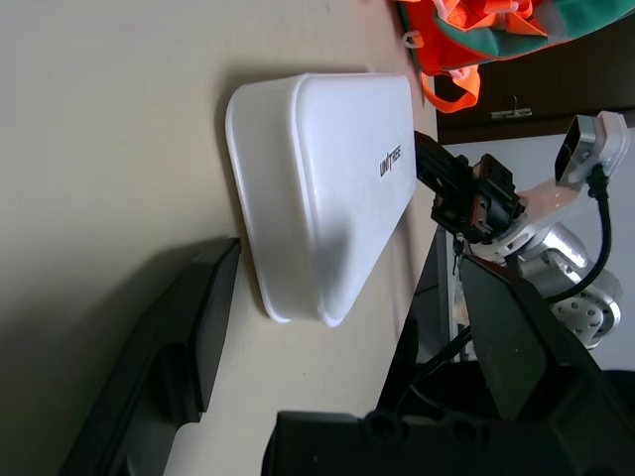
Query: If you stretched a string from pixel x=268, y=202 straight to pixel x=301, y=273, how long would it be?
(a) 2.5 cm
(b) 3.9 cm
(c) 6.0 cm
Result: (a) 2.5 cm
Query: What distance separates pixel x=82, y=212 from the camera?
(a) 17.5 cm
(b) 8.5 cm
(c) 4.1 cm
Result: (b) 8.5 cm
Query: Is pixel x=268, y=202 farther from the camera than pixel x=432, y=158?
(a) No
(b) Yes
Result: (a) No
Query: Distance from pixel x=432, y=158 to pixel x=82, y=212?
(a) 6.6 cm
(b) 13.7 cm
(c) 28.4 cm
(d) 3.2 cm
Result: (c) 28.4 cm
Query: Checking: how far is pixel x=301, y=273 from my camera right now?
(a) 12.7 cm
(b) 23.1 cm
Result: (a) 12.7 cm
